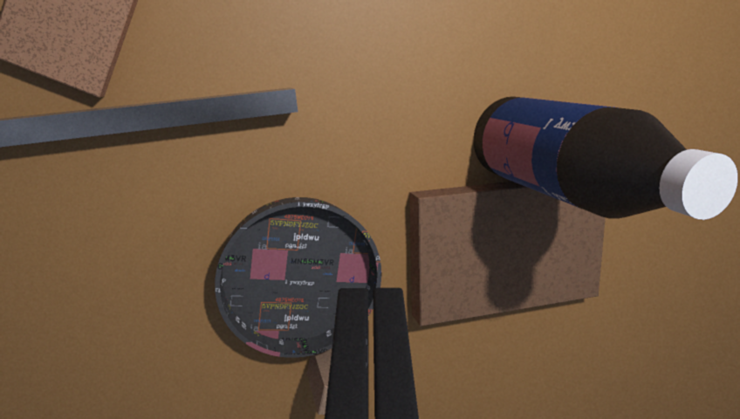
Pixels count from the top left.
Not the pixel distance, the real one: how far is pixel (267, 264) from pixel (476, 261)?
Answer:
15 centimetres.
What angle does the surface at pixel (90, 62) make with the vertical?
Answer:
90°.
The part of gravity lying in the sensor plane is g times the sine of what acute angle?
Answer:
21°.
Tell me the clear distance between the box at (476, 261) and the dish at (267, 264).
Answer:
3 centimetres.
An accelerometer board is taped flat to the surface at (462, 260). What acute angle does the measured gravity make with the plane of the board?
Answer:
90°.
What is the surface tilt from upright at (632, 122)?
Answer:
26°.
